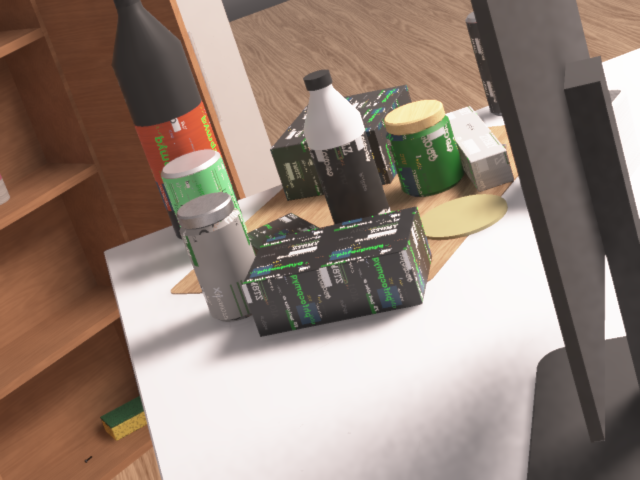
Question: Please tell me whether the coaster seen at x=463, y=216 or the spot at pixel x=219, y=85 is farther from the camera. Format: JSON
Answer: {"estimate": "spot at pixel x=219, y=85"}

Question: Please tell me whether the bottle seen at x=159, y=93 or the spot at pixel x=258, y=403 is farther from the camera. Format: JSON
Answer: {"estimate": "bottle seen at x=159, y=93"}

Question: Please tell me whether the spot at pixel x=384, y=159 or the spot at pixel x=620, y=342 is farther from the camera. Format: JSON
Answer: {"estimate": "spot at pixel x=384, y=159"}

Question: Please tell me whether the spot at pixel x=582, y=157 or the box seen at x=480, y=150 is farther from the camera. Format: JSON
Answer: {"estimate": "box seen at x=480, y=150"}

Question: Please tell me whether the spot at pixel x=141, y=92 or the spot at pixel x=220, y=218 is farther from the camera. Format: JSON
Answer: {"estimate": "spot at pixel x=141, y=92"}

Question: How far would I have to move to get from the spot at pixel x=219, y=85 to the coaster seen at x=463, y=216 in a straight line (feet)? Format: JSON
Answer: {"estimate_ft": 7.0}

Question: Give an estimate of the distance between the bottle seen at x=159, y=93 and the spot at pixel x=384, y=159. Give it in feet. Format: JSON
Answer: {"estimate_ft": 0.9}

